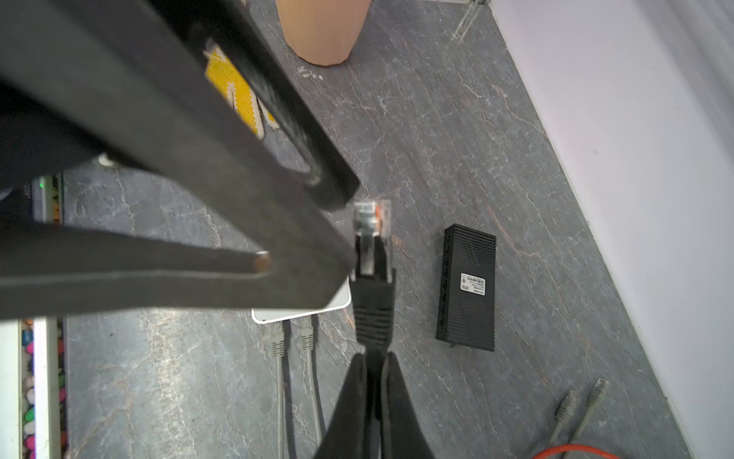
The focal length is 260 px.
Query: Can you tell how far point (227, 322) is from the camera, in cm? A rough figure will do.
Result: 27 centimeters.
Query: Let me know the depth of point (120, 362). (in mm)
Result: About 241 millimeters.
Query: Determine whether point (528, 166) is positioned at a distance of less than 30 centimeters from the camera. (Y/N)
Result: N
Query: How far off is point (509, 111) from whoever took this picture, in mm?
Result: About 481 millimeters.
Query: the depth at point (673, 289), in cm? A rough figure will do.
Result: 39 centimeters, roughly.
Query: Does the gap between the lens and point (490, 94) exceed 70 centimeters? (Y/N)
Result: N
